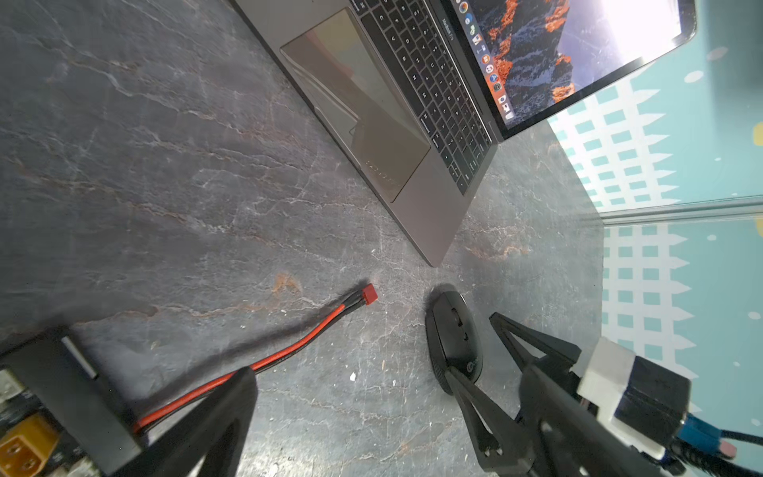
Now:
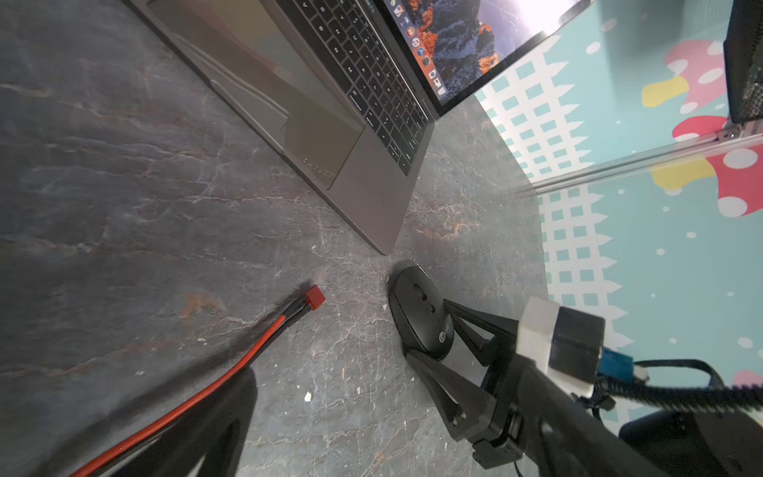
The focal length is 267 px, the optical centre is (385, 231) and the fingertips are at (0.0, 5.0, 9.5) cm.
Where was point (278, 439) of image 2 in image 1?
[326, 405]
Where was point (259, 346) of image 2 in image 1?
[322, 326]
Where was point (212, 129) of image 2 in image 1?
[309, 145]
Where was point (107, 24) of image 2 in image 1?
[252, 64]
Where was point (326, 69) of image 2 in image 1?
[403, 95]
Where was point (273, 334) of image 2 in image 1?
[333, 319]
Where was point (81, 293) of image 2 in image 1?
[216, 262]
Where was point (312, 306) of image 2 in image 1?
[366, 301]
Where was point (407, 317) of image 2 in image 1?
[440, 337]
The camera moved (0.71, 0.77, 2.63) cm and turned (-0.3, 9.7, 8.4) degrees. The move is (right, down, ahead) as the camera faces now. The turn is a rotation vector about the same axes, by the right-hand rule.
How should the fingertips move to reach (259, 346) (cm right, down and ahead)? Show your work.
Same point in image 1: (322, 326)
Lens distortion: small
Corrected for the turn = (322, 326) rotated by (0.3, -9.7, -8.4) degrees = (288, 341)
Shift in x = 288 - 259 = 29 px
Pixels from centre = 288 - 385 = -97 px
Depth = (focal length × move right - pixels from centre × move ahead) / shift = (267 × 0.71 - (-97) × 2.63) / 29 = (189.57 - (-255.11)) / 29 = 444.68 / 29 = 15.3 cm
Right of the camera ≈ -7.2 cm
Down from the camera ≈ 6.2 cm
From the fingertips = (right, down, depth) - fingertips = (-7.2, 6.2, 15.3) - (0.0, 5.0, 9.5) = (-7.2, 1.2, 5.8) cm
Between the fingers? no
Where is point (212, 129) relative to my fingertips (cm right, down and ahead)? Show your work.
Same point in image 1: (309, 145)
Lens distortion: small, but non-square pixels can throw off triangulation
Depth by eye ≈ 16.2 cm
Right of the camera ≈ -10.6 cm
Down from the camera ≈ -5.8 cm
From the fingertips = (right, down, depth) - fingertips = (-10.6, -5.8, 16.2) - (0.0, 5.0, 9.5) = (-10.6, -10.8, 6.7) cm
Between the fingers? no
